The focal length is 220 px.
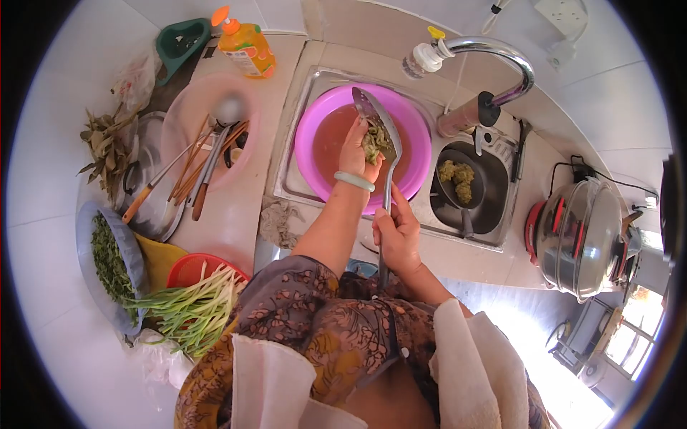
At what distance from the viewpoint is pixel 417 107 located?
53.2 centimetres

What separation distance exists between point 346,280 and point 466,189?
0.463m

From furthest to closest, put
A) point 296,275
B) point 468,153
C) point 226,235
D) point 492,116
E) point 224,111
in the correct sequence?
point 468,153, point 226,235, point 224,111, point 492,116, point 296,275

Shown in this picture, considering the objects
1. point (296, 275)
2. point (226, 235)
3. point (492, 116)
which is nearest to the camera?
point (296, 275)

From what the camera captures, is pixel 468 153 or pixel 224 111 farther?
pixel 468 153

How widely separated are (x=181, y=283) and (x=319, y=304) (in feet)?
1.715

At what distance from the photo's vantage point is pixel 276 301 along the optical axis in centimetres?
23.0

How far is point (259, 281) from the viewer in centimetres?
29.0

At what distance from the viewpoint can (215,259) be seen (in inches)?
20.57

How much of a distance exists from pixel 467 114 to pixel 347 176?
0.301 meters

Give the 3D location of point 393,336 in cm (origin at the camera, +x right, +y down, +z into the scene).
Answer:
(5.4, 13.4, 19.9)

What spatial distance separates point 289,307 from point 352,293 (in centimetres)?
14.3

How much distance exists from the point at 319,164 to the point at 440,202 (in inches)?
15.95

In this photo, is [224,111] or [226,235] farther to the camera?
[226,235]

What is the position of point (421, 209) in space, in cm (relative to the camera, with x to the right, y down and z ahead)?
(21.4, -0.1, 56.3)

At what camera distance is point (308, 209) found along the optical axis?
21.66 inches

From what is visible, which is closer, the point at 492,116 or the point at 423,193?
the point at 492,116

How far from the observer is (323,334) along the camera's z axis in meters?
0.202

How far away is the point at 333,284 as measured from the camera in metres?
0.316

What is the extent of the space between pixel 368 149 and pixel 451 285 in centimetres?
133.6

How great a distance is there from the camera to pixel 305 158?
548 mm

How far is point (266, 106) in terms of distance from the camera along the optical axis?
1.617ft

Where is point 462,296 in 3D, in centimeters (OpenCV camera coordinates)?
(82.2, 59.6, 124.9)
